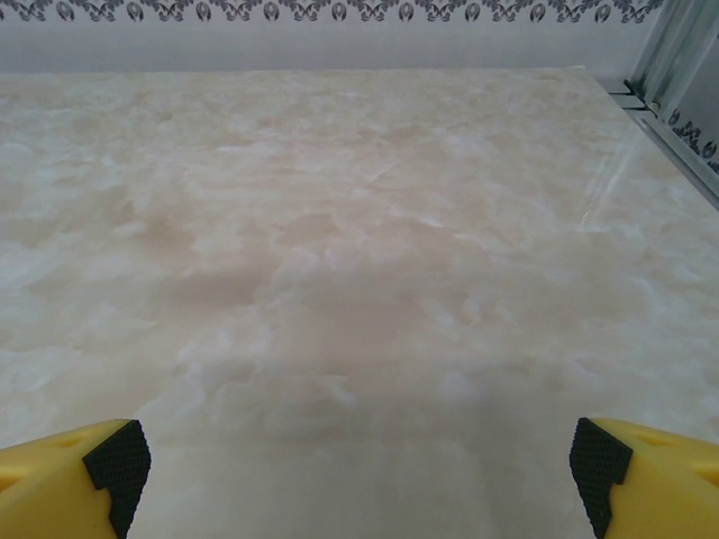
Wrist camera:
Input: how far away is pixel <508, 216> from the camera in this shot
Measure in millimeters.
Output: ~268 mm
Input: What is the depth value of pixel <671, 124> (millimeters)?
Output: ~432 mm
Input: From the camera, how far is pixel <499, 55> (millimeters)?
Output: ~417 mm
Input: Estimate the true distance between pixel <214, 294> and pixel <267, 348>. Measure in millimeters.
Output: ~45 mm
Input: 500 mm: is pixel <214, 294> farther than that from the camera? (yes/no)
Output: No
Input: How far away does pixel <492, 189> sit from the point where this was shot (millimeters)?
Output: ~286 mm
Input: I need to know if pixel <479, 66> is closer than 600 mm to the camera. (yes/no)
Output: Yes
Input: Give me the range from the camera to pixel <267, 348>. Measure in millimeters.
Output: ~202 mm
